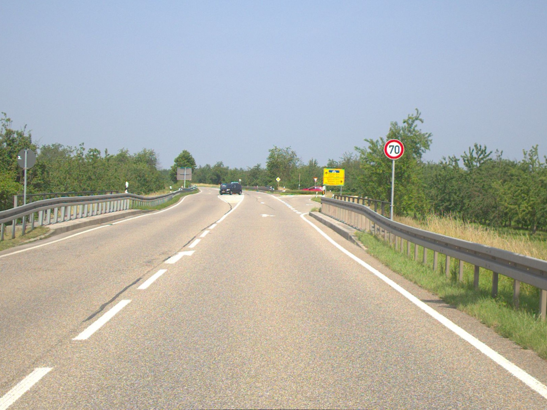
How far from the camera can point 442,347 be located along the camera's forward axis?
1131 cm

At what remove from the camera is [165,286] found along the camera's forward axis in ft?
58.5

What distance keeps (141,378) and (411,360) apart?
2.54 metres

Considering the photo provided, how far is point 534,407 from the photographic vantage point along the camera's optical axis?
827 cm

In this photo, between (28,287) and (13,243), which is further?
(13,243)

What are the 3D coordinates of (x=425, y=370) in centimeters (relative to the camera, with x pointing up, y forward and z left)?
(-139, 989, -128)

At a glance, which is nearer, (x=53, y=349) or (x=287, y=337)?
(x=53, y=349)

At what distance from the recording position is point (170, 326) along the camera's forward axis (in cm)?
1280

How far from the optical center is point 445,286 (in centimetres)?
1731

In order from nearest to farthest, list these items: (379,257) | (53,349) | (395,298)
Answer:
(53,349) → (395,298) → (379,257)

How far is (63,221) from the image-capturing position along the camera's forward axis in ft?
123

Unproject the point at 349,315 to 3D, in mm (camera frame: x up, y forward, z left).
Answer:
(-1318, 14053, -917)

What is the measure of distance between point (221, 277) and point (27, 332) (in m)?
7.91

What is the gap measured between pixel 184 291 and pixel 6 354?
6.53 metres

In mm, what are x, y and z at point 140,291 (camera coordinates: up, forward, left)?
(-1243, 16989, 1930)

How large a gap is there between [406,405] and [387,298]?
797 centimetres

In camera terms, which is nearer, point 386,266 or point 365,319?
point 365,319

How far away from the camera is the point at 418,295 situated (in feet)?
55.2

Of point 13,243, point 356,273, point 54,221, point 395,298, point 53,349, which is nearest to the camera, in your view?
point 53,349

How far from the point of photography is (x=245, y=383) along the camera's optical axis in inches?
357

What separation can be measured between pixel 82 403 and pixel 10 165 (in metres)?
58.7

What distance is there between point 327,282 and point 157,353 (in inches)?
337

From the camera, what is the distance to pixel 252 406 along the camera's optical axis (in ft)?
26.7
